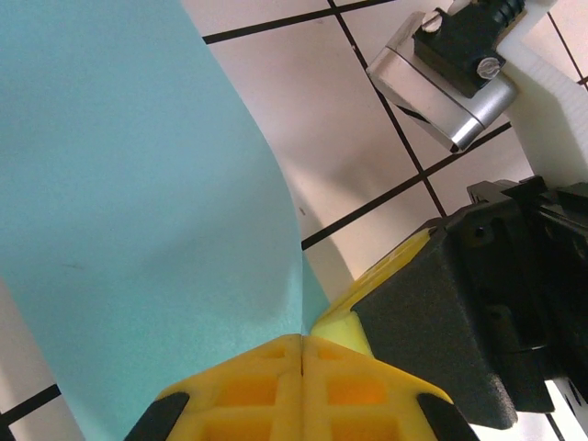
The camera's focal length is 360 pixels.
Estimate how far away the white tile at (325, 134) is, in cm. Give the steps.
True size: about 9.5 cm
Opposite edges: (274, 29), (360, 205)
Size in pixels = sqrt((360 - 274)^2 + (205 - 29)^2) = 196 px
Distance = focal length * true size / size in pixels = 360 * 9.5 / 196 = 17.4 cm
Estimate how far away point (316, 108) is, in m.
0.18
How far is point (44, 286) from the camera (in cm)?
11.9
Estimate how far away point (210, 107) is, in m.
0.15
